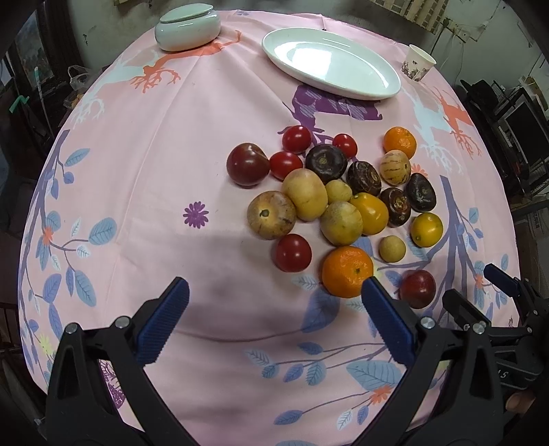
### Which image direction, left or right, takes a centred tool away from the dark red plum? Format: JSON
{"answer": "left"}

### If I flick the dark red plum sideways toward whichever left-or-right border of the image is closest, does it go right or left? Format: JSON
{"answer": "right"}

